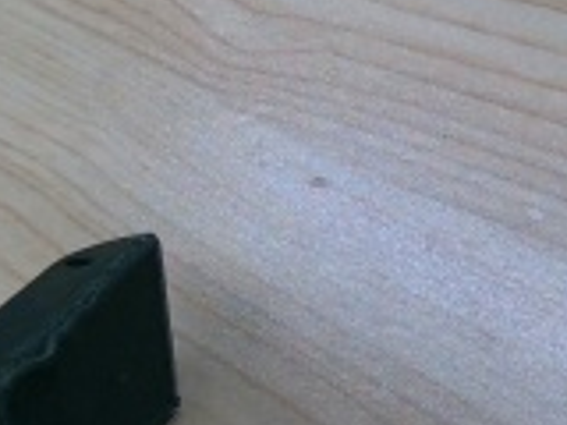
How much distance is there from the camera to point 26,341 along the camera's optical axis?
7.0 centimetres

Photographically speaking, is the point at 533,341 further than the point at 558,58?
No

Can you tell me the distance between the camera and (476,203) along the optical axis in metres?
0.110

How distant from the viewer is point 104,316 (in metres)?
0.078

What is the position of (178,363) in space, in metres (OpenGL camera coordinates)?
(-0.013, -0.020, -0.105)

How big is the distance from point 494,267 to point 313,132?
0.116 ft

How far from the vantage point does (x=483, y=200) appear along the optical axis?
111 mm

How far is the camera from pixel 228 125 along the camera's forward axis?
4.87 inches

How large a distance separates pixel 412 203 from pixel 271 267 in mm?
22

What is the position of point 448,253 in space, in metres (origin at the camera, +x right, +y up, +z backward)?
(0.023, -0.006, -0.107)

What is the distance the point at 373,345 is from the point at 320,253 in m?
0.016

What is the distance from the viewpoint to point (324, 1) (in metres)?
0.134

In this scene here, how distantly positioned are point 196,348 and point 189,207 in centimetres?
2.2

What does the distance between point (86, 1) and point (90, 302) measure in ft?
0.263

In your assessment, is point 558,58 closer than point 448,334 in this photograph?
No

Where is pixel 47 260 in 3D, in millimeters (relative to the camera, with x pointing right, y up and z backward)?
(-33, -7, -116)

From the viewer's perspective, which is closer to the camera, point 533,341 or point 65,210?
point 533,341

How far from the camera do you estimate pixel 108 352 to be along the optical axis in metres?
0.078

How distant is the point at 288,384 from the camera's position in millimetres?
101

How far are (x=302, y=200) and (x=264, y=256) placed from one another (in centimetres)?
1.1

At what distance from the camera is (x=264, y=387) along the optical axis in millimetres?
101
